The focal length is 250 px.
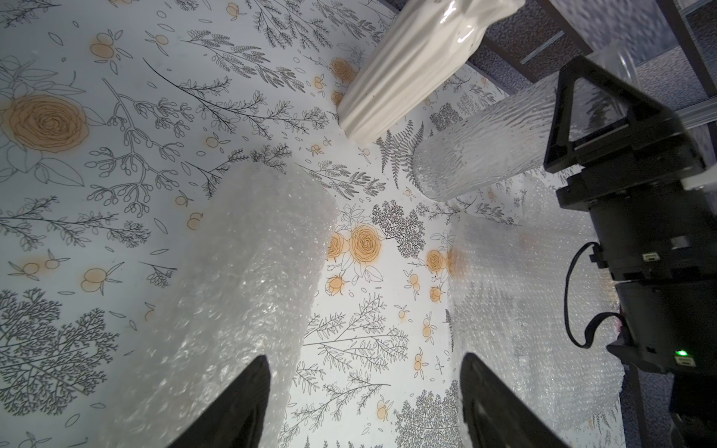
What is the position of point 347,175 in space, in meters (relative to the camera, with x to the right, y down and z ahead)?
(-0.016, -0.050, 0.285)

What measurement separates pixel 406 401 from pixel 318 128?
11.67 inches

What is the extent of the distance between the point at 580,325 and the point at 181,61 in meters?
0.664

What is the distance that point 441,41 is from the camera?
170mm

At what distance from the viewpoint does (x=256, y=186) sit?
0.165 metres

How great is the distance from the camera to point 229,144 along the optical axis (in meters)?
0.228

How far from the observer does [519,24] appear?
0.410 meters

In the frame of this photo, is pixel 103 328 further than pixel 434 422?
No

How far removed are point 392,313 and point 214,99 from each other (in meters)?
0.268

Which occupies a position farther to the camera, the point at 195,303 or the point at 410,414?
the point at 410,414

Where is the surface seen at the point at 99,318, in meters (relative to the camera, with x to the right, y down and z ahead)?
(-0.178, 0.061, 0.170)

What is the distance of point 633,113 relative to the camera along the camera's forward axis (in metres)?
0.152

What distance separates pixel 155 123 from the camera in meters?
0.203

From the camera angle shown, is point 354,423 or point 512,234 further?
point 512,234

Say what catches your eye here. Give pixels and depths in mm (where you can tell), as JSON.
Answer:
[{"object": "loose bubble wrap sheet", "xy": [523, 290], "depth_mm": 406}, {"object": "glass vase", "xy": [484, 148]}, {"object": "bubble wrap roll", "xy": [249, 290], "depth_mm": 148}, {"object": "white vase", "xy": [407, 70], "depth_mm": 195}]

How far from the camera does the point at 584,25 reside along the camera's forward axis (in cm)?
40.5

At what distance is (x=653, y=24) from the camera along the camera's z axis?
395mm

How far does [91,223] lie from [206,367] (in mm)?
135
